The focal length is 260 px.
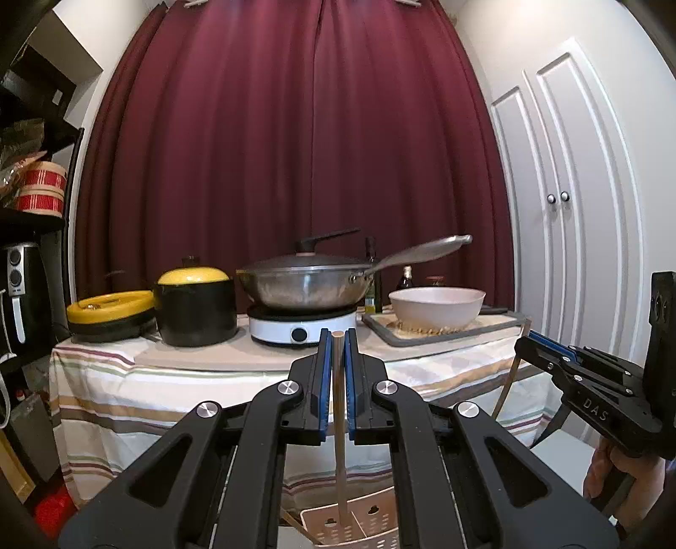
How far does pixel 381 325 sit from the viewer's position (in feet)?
2.08

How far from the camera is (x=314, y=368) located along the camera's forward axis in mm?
93

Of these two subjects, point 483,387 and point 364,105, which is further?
point 364,105

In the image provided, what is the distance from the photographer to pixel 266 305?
52.2 centimetres

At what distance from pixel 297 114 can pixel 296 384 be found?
1.00 m

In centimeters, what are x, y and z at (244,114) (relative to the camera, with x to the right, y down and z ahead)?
(-35.0, -59.4, 79.8)

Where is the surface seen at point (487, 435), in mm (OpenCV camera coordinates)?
(40, 44, 51)

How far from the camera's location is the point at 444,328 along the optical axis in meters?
0.50

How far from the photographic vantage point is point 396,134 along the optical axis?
92.1 centimetres

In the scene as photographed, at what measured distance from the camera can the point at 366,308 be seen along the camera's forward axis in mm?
833

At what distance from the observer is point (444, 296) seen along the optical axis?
2.120ft

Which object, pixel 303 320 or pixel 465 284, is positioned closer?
pixel 303 320

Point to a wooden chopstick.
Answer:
[339,427]

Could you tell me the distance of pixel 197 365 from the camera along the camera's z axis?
42.6cm

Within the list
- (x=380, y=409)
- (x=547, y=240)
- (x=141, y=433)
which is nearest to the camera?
(x=380, y=409)

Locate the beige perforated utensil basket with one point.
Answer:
(359, 524)

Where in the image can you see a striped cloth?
(169, 393)

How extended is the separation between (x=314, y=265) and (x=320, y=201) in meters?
0.48

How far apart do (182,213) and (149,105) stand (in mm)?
553

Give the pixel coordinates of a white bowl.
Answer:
[435,302]

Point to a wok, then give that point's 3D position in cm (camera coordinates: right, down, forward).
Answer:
(309, 287), at (-5.3, 2.8, 47.8)

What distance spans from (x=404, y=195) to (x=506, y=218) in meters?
0.42
